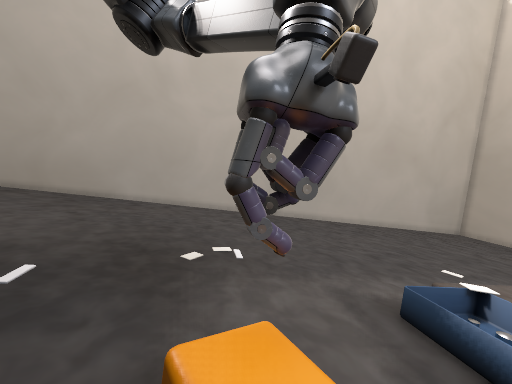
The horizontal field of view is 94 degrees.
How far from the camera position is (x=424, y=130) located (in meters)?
1.503

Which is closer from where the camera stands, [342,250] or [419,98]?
[342,250]

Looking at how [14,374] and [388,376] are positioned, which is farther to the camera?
[388,376]

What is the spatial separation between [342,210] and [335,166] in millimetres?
265

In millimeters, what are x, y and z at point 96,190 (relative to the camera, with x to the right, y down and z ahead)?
(-746, -7, 1119)

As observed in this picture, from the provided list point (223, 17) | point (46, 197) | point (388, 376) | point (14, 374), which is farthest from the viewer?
point (46, 197)

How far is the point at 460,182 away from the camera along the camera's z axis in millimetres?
1602

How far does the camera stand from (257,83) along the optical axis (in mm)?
188

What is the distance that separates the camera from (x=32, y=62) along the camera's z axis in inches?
40.31

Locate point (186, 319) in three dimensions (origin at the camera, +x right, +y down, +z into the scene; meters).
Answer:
(-0.086, 0.158, 0.297)

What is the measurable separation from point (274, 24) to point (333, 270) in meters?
0.493

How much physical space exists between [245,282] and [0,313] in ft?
1.015

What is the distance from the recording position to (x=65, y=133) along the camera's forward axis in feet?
3.519

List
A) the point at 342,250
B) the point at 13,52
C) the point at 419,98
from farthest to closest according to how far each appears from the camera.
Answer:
the point at 419,98, the point at 13,52, the point at 342,250

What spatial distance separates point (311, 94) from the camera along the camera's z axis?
18.9 cm

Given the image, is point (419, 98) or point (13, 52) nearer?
point (13, 52)

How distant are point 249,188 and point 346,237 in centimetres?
89.0

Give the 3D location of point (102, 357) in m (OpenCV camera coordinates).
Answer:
(-0.143, 0.154, 0.223)

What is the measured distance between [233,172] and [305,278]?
367 mm

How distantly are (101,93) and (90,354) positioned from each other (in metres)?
1.190

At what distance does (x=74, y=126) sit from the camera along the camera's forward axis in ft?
3.537

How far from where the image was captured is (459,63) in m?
1.521

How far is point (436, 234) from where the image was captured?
149.1 cm
